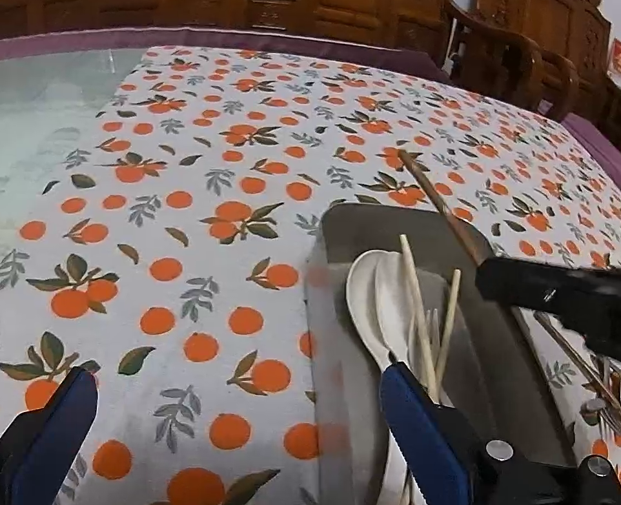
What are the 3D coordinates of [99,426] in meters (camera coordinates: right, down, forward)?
(-0.107, 0.092, 0.171)

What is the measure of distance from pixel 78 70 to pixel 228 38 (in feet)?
2.052

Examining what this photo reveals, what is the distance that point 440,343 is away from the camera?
0.827 feet

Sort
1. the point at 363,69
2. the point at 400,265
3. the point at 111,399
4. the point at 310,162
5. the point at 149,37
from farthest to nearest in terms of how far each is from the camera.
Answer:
the point at 149,37, the point at 363,69, the point at 310,162, the point at 400,265, the point at 111,399

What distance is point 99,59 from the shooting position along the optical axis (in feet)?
1.688

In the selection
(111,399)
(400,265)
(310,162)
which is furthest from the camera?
(310,162)

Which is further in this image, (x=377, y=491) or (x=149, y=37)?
(x=149, y=37)

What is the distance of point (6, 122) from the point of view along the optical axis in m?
0.363

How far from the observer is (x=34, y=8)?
3.058 feet

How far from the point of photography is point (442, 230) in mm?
270

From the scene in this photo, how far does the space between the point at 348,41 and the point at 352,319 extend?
3.885 feet

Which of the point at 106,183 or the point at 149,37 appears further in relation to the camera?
the point at 149,37

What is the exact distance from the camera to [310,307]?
24.5 centimetres

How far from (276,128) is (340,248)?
20.8 cm

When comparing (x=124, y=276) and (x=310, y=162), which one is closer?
(x=124, y=276)

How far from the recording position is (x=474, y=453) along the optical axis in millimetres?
77

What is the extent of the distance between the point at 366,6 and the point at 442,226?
1150 mm

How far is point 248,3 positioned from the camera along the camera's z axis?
106.7 centimetres

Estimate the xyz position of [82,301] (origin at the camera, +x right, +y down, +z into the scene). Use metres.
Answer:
(-0.144, 0.031, 0.222)

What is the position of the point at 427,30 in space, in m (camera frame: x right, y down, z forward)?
(0.427, -0.741, 1.160)

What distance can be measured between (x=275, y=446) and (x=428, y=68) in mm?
1209

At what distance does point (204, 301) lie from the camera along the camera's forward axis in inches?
9.60

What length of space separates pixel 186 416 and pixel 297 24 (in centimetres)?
123.4
